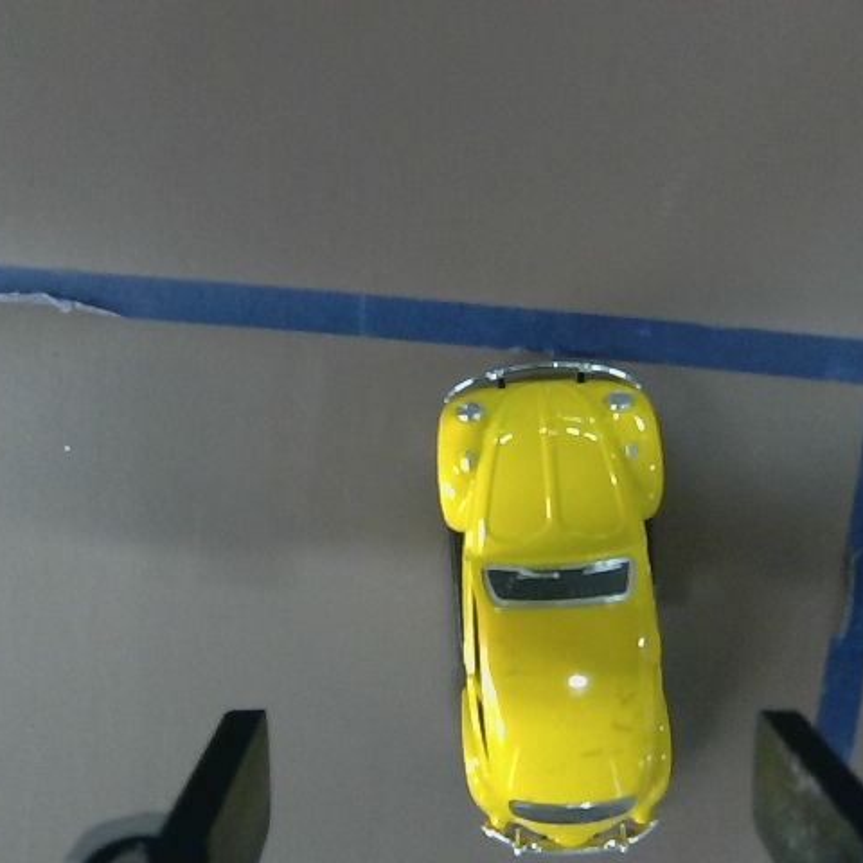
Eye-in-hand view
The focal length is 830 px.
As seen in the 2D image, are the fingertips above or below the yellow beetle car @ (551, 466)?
Below.
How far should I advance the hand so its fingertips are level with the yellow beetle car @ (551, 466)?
1.0cm.
